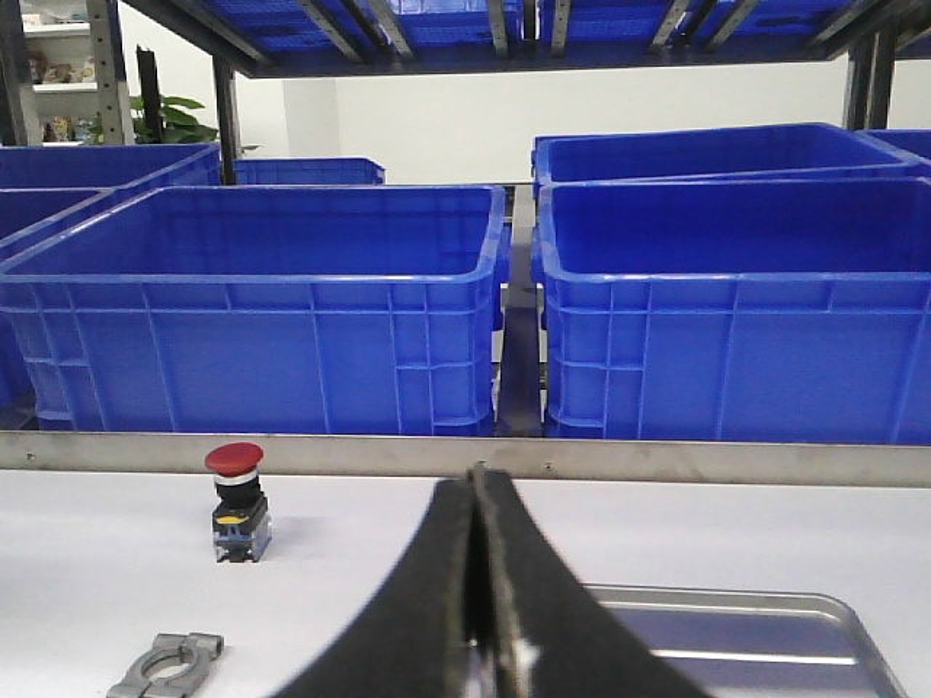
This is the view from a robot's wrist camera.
Measure the sideways offset of the clamp at 195,650 from the jaws.
Answer:
Left by 15.2 cm.
depth from camera for the clamp at 195,650
Answer:
Approximately 40.2 cm.
With depth held fixed, what translation aligns the gripper with the tray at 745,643?
Answer:
Right by 15.6 cm; down by 23.6 cm.
What forward distance along the gripper's axis separates the fingertips from the tray?
Answer:
Approximately 22.3 cm.
For the clamp at 195,650, give the up-or-down offset from the gripper's boresight in the wrist image.
Answer:
Down by 23.6 cm.
